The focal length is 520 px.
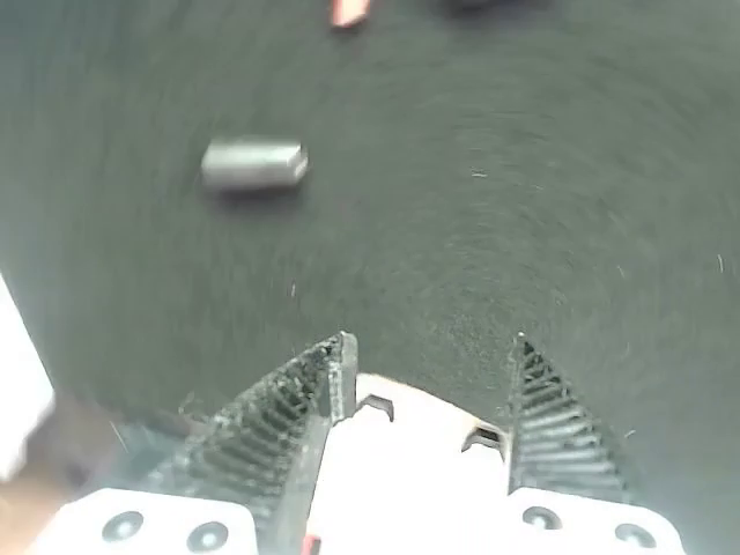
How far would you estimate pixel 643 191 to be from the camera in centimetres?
21.0

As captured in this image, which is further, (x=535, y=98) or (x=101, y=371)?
(x=101, y=371)

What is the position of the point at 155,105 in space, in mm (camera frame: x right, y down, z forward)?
(-85, -66, 213)

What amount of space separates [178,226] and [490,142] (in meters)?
0.135

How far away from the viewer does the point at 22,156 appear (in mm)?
223

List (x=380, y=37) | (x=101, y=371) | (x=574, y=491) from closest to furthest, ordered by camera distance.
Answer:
(x=574, y=491) < (x=380, y=37) < (x=101, y=371)

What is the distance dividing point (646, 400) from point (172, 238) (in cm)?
22.4

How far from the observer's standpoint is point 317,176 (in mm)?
216

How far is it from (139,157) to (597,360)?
0.708ft

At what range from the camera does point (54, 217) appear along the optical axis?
0.756ft

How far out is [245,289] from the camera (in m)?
0.234

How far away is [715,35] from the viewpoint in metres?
0.191

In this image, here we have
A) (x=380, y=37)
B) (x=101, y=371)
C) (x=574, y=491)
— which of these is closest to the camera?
(x=574, y=491)

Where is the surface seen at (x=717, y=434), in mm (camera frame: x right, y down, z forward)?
(162, 76, 243)

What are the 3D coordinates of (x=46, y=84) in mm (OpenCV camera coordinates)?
(-130, -75, 214)

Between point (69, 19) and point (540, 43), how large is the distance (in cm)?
18.1

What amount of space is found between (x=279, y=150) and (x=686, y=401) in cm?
21.1

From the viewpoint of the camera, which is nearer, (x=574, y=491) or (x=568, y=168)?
(x=574, y=491)

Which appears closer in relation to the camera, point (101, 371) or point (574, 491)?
point (574, 491)

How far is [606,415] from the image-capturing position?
242mm

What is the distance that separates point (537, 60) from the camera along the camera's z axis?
0.649 feet

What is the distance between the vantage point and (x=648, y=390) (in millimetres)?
238

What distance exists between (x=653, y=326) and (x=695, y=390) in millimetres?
38
